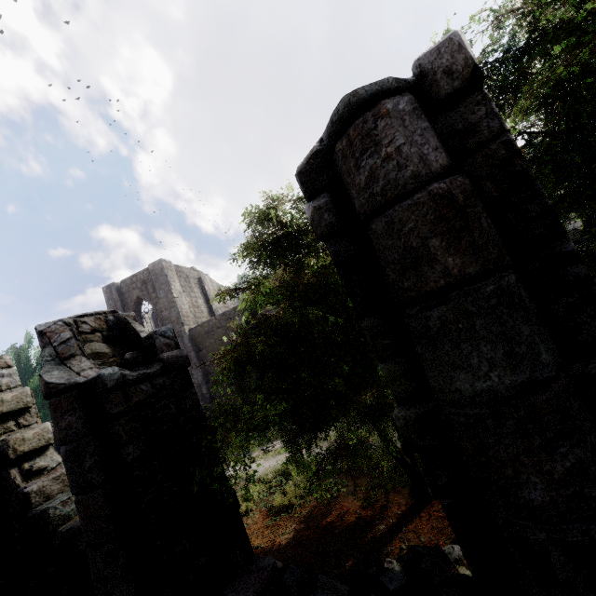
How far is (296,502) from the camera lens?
870 cm

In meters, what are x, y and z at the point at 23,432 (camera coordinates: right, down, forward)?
(-5.52, 2.71, 6.00)

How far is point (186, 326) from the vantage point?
74.4 feet

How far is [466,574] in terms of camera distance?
189 inches

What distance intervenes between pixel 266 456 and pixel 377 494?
22.2ft

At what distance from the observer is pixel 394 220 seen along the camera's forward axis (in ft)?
5.84

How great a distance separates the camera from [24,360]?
85.1 ft

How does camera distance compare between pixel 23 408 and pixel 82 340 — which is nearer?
pixel 82 340

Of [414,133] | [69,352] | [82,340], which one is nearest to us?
[414,133]

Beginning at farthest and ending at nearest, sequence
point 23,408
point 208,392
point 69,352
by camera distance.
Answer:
point 208,392
point 23,408
point 69,352

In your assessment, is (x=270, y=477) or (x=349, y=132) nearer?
(x=349, y=132)

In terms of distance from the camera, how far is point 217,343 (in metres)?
22.1

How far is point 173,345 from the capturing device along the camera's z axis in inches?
189

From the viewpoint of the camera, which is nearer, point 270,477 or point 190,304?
point 270,477

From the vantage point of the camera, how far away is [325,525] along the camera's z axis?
7.38 m

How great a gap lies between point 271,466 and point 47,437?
8141 mm

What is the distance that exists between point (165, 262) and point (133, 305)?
14.5 feet

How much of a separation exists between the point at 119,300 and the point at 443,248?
88.3ft

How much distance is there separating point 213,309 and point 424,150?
27.3 m

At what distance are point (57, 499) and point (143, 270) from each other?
21.0 meters

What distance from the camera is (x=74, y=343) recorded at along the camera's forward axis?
4348mm

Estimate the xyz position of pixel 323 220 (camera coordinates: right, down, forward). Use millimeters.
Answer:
(192, -584, 2236)

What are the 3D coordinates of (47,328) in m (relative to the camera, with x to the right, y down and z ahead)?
(-3.68, 0.45, 4.38)
